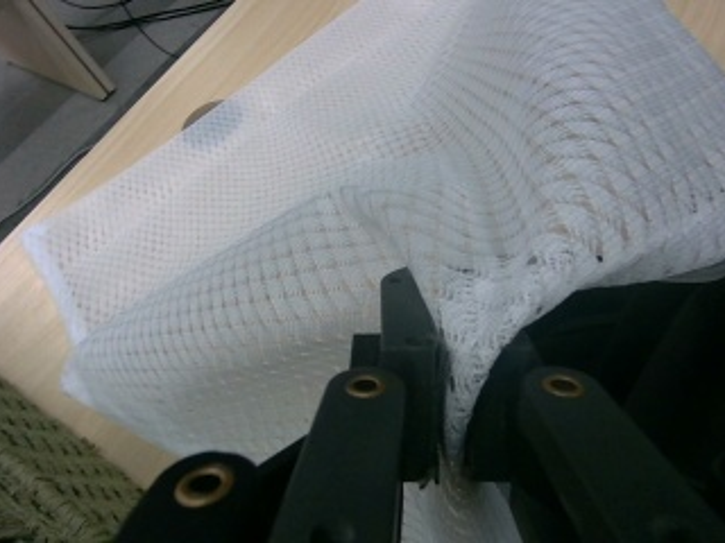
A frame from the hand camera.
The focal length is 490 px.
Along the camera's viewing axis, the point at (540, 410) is 6.2 cm out.
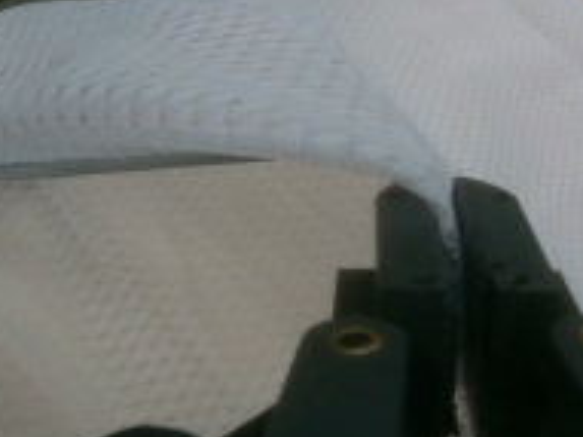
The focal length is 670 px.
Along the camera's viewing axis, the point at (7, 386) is 22.7 cm out.
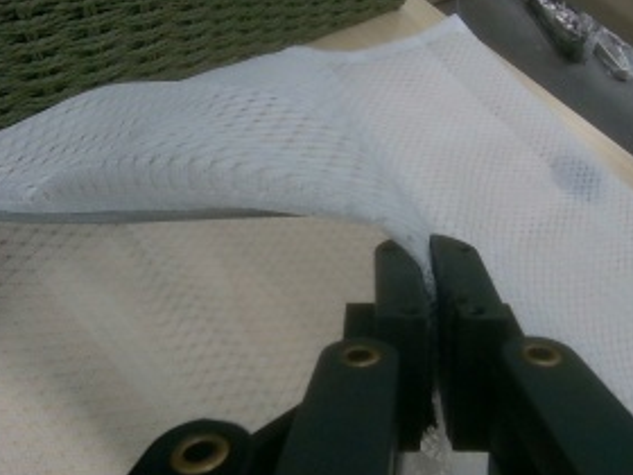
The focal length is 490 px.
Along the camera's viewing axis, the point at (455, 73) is 40.8 cm out.
